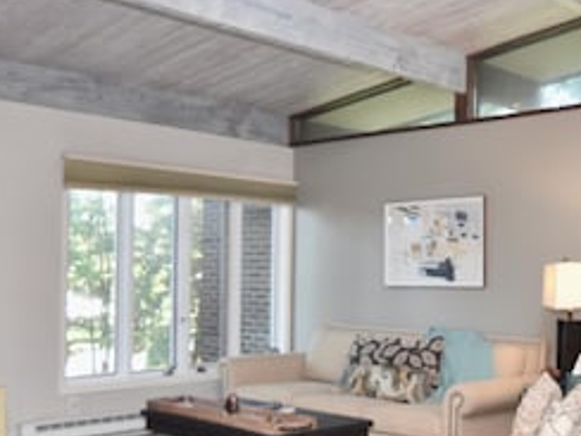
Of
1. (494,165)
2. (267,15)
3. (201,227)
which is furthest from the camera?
(201,227)

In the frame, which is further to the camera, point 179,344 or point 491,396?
point 179,344

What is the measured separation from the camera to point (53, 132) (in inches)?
233

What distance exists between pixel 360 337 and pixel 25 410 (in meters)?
2.28

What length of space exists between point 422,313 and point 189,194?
196 centimetres

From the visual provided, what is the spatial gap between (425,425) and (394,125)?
263 centimetres

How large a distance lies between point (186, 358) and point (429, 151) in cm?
244

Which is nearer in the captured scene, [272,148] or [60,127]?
[60,127]

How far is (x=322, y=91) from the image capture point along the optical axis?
6716mm

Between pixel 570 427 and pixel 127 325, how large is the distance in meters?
3.81

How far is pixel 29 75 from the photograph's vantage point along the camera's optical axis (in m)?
5.83

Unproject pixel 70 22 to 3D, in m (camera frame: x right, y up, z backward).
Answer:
(-1.29, 1.15, -5.27)

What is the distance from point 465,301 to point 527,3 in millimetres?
2057

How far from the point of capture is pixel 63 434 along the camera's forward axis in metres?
5.81

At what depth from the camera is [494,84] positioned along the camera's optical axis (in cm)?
586

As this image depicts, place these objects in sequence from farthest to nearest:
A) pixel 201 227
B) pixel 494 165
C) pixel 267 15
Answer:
pixel 201 227
pixel 494 165
pixel 267 15

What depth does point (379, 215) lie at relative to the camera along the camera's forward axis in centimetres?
647

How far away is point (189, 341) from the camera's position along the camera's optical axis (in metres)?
6.63

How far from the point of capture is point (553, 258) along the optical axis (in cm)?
537

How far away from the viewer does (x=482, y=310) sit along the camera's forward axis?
5781 mm

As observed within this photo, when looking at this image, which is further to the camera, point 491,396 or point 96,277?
point 96,277

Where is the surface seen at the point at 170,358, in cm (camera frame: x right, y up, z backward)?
(-90, -108, -653)

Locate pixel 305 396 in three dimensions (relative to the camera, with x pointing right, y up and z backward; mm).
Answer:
(108, -1151, -5396)
